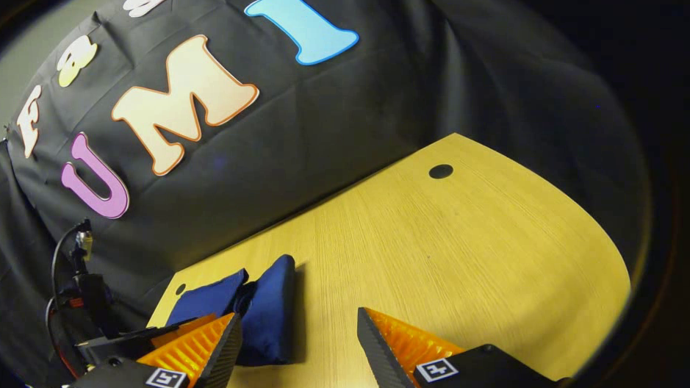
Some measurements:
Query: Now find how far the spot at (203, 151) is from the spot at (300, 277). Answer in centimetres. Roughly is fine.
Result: Estimated: 43 centimetres.
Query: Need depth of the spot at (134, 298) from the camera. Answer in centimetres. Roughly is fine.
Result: 67 centimetres, roughly.
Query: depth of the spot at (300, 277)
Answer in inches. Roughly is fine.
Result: Around 17 inches.
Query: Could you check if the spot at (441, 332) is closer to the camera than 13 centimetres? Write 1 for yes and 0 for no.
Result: 0
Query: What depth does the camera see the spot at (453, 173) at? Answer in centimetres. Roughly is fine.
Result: Maybe 47 centimetres.
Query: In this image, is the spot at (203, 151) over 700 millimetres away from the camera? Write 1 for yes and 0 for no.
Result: 0
